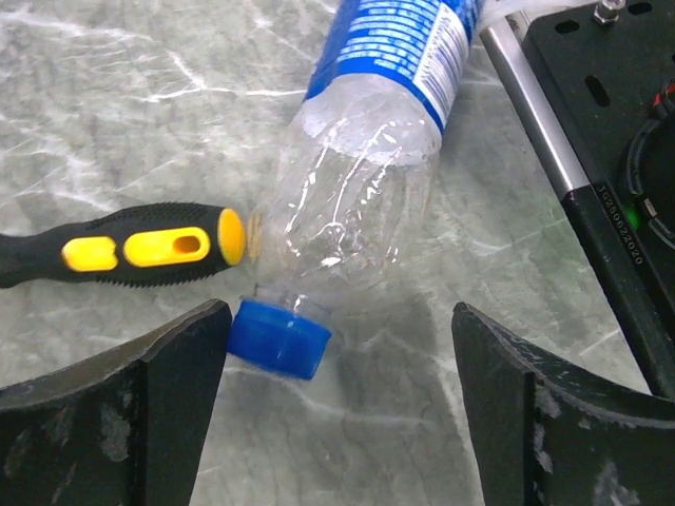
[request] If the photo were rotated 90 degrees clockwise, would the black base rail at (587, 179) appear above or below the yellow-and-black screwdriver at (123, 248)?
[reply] below
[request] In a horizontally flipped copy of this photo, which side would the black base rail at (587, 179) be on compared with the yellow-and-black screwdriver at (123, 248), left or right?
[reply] left
